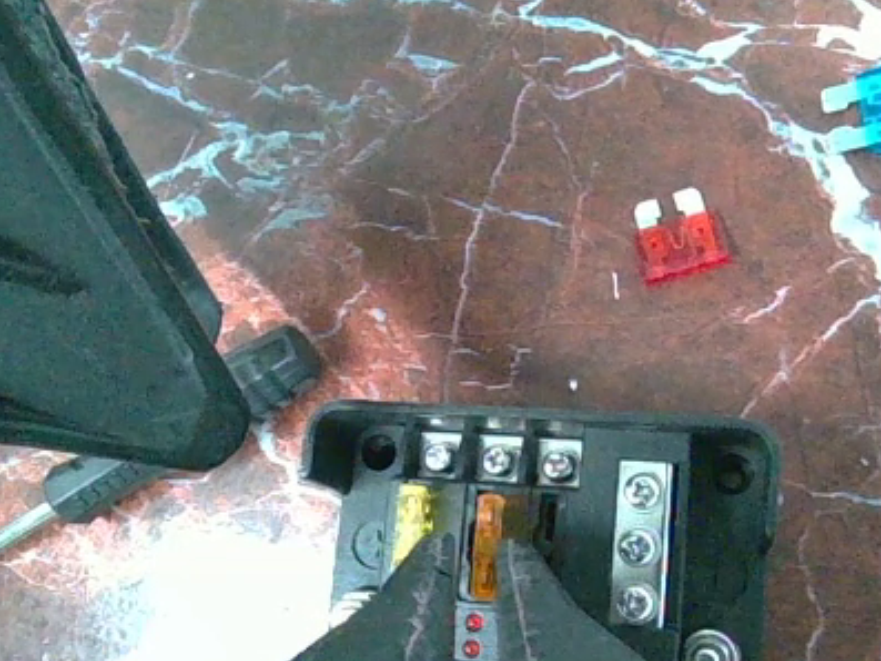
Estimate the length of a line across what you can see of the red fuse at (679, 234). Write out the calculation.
True span ≈ 1.7 cm
Opposite edges: (639, 246), (715, 224)
Apparent span = sqrt((715 - 639)^2 + (246 - 224)^2) = 79 px
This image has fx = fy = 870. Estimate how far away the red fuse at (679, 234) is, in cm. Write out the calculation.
Depth = focal length * true span / apparent span = 870 * 1.7 / 79 = 18.7 cm
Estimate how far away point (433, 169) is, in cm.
20.5
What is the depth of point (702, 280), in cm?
18.5
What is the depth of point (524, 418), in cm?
15.8
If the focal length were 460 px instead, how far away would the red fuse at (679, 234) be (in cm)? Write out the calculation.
Depth = focal length * true span / apparent span = 460 * 1.7 / 79 = 9.9 cm
